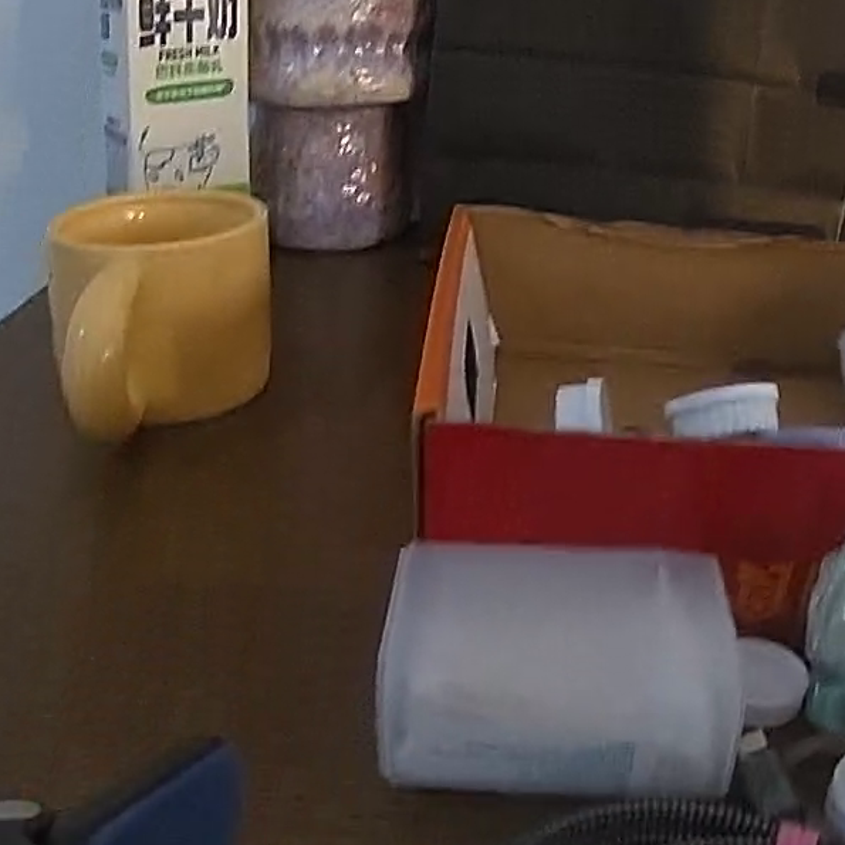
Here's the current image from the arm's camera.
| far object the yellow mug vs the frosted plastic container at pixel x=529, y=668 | yellow mug |
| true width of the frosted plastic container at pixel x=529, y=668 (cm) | 8.1 |
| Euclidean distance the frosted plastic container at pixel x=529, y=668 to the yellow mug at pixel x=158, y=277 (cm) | 23.6 |
